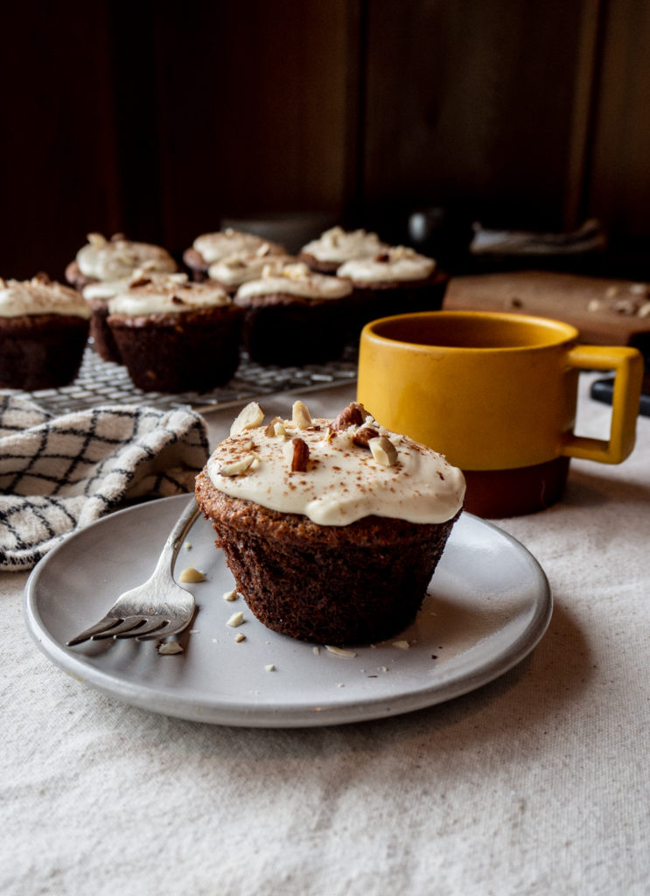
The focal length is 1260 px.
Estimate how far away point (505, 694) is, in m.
0.372
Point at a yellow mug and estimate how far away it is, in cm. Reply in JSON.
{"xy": [494, 400], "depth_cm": 48.1}
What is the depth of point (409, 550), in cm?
38.3
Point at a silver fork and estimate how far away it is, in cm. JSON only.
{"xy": [151, 598], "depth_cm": 39.6}
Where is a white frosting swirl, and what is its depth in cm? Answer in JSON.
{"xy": [339, 476], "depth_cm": 37.8}
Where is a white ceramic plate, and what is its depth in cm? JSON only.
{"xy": [304, 678], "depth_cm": 36.2}
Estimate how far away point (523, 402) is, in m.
0.483
